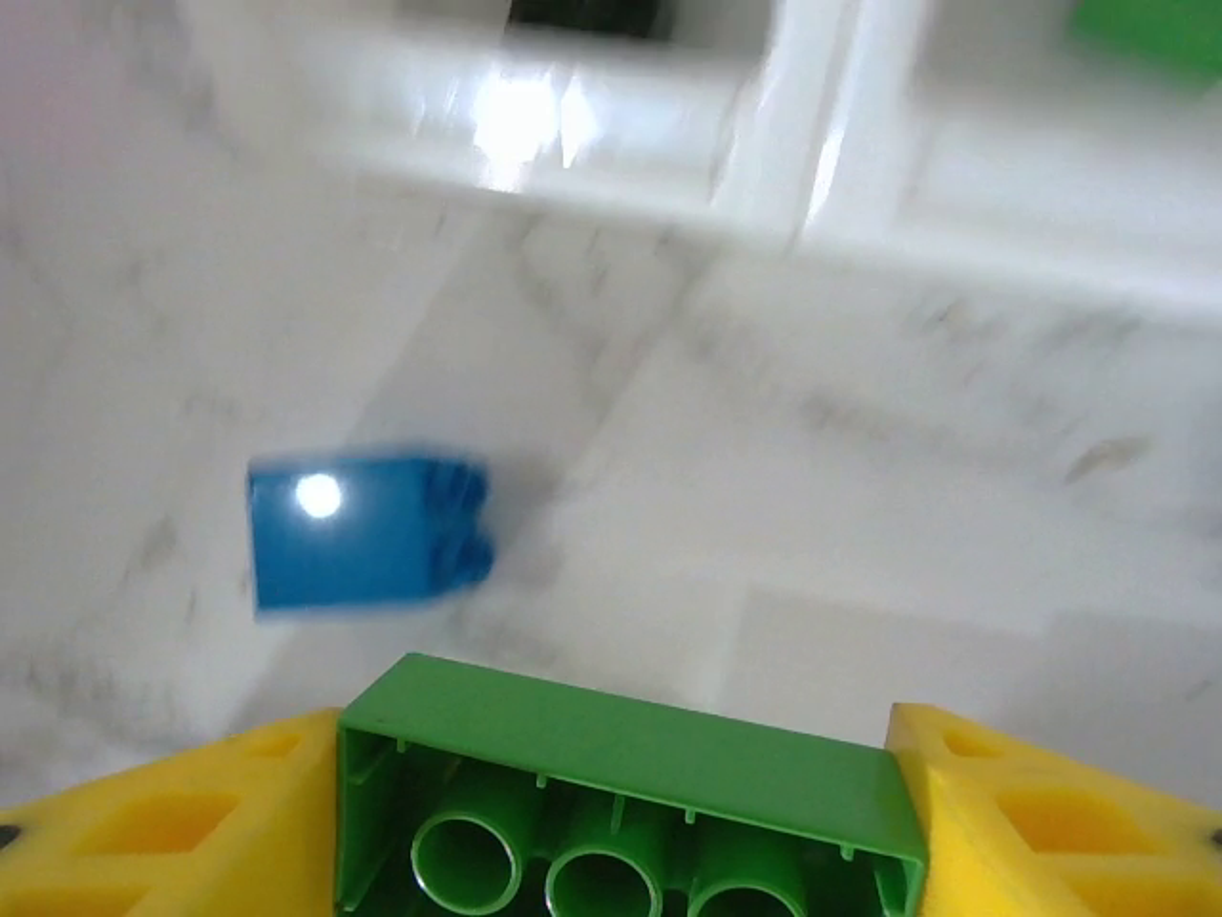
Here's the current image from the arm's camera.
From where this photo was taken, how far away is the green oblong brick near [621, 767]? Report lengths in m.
0.081m.
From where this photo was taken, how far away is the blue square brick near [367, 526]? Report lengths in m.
0.149m.
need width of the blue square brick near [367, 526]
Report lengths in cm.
Somewhere near 3.0cm.
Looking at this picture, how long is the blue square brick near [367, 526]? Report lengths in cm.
4.7cm or so.
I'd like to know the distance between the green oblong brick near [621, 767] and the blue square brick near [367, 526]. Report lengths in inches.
Just about 3.4in.
